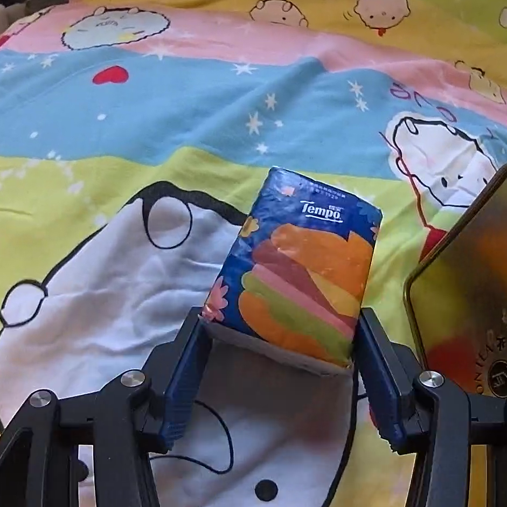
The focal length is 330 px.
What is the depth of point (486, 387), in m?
0.091
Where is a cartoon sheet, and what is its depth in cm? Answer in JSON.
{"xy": [189, 125], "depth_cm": 16.9}
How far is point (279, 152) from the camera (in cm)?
17.7
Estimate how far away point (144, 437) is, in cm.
6.2
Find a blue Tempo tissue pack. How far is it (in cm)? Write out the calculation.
Location: (305, 273)
Endpoints: (232, 246), (364, 294)
Size in the image = √((364 - 232)² + (294 - 246)²) = 140 px
Physical size ≈ 4.7 cm
Depth = focal length · physical size / size in the image = 330 · 4.7 / 140 = 11.1 cm
